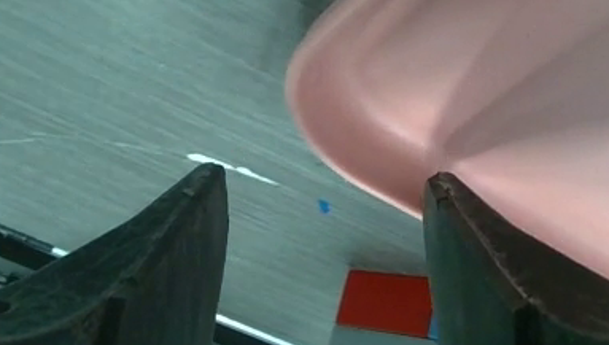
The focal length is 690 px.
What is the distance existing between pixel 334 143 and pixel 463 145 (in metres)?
0.03

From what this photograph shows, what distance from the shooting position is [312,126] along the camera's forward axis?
0.15 meters

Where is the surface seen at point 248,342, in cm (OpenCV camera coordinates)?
(-2.7, 8.5, 35.9)

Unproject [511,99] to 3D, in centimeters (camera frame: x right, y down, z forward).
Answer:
(4.0, -1.4, 13.0)

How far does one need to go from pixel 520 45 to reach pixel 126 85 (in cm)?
9.9

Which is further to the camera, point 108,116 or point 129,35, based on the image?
point 108,116

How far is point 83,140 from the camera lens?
0.687 ft

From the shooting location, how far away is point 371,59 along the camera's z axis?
132 mm

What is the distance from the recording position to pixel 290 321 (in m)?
0.32

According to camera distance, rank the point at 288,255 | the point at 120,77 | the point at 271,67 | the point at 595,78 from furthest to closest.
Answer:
1. the point at 288,255
2. the point at 120,77
3. the point at 271,67
4. the point at 595,78

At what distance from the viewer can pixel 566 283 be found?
0.271ft

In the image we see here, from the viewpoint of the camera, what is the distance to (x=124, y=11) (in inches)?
5.71

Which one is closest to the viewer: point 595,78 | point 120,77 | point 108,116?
point 595,78

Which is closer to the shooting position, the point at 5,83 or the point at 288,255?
the point at 5,83

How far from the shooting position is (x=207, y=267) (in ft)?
0.42

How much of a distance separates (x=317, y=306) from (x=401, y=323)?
0.227 ft

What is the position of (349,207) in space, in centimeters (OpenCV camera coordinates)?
(1.3, 1.0, 19.8)

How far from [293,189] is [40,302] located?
0.12 meters

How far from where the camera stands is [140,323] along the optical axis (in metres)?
0.09

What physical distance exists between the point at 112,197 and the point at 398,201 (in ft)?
0.39

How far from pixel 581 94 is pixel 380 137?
0.147 ft

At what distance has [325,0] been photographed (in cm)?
12.3

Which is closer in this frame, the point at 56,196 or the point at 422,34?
the point at 422,34
